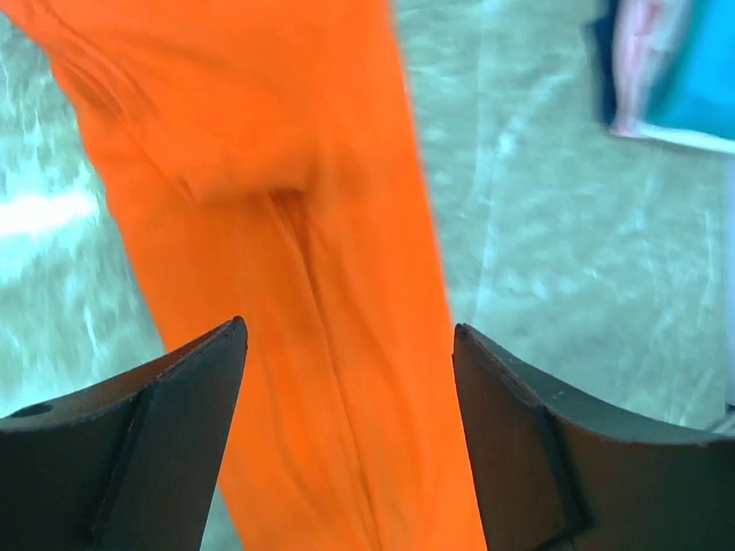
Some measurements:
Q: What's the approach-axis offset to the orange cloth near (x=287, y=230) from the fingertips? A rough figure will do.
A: Ignoring sideways offset, the orange cloth near (x=287, y=230) is ahead of the fingertips along the gripper's axis by 0.13 m.
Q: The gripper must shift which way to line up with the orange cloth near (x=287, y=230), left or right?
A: The lateral correction needed for the orange cloth near (x=287, y=230) is to the left.
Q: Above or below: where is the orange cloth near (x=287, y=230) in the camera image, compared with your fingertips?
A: The orange cloth near (x=287, y=230) appears above the fingertips in the camera image.
